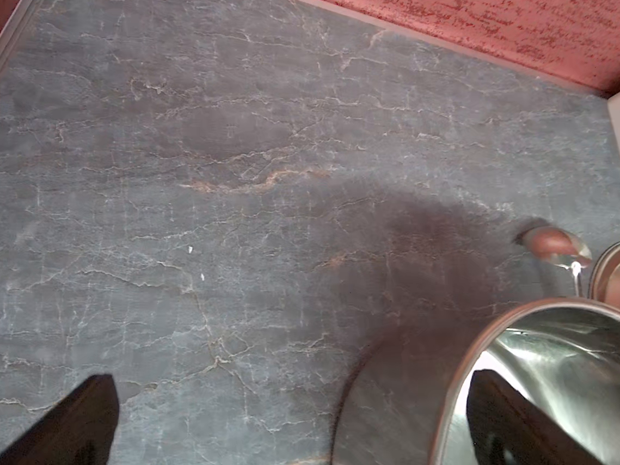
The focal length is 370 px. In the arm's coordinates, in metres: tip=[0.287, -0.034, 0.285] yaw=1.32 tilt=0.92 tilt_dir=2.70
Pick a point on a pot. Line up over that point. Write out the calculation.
Pot: at (588, 364)
Going straight down, the gripper lands at: (221, 370)
Gap right in the image ≈ 0.314 m
Gap up in the image ≈ 0.002 m
Image right, in the arm's axes = (cos(yaw), sin(yaw)) = (cos(1.32), sin(1.32)) = (0.248, 0.969)
Image up, in the arm's axes = (-sin(yaw), cos(yaw)) = (-0.969, 0.248)
Move = gap right × image right + gap up × image up = 0.314 × (0.248, 0.969) + 0.002 × (-0.969, 0.248) = (0.076, 0.305) m
Target = tip + move = (0.287, -0.034) + (0.076, 0.305) = (0.363, 0.271) m
Length of the move = √(0.076² + 0.305²) = 0.314 m
Lined up to begin with (within 0.02 m)? 0.314 ≥ 0.02, so no
